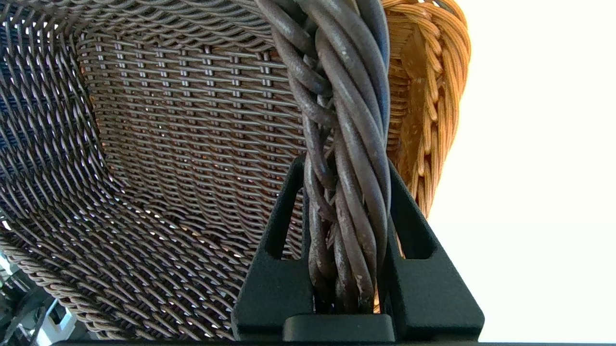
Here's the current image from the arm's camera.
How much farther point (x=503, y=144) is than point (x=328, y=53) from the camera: 175 millimeters.
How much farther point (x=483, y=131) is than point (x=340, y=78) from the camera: 179 millimeters.
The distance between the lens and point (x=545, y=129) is 237 millimeters.
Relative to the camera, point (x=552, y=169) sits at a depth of 244 millimeters.
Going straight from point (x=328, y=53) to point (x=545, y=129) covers 236 millimeters.
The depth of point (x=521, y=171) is 255 millimeters.
